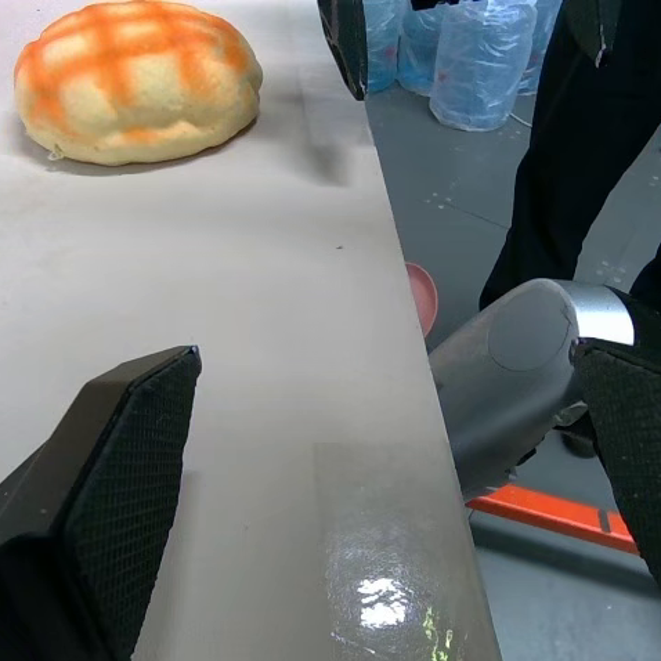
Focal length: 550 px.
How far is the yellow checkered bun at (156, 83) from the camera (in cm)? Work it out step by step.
Physical size ≈ 8.9 cm
Edges: (14, 83), (260, 83)
Size in pixels = 260 - 14 = 246 px
Distance = focal length · physical size / size in pixels = 550 · 8.9 / 246 = 19.9 cm
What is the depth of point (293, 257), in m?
0.17
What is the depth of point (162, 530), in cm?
8.2
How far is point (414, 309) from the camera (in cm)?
16.0
